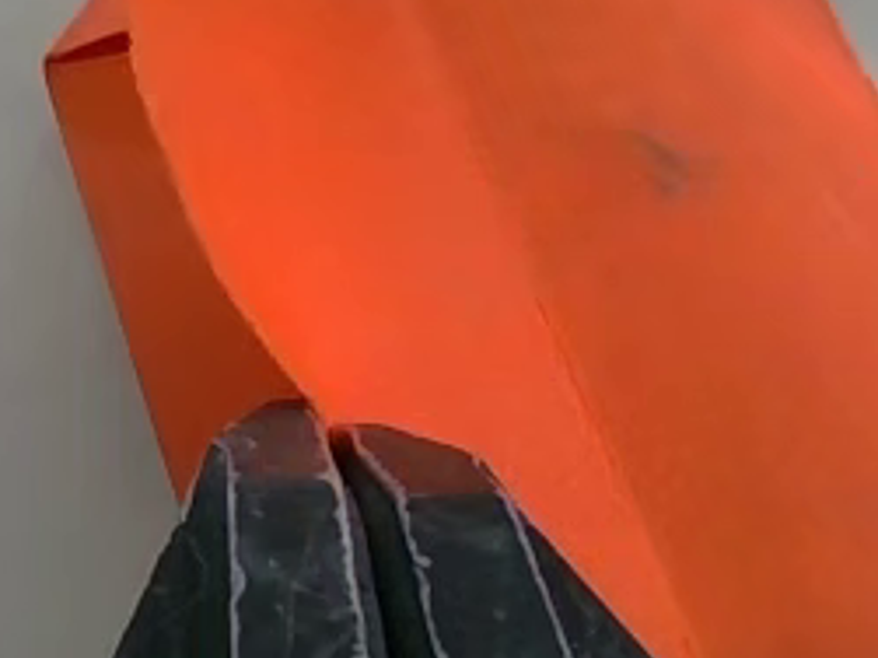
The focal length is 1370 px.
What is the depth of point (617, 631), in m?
0.070
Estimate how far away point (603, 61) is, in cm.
12.6
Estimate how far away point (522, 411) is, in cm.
11.4
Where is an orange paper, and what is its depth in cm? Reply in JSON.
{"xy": [477, 131], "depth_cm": 12.6}
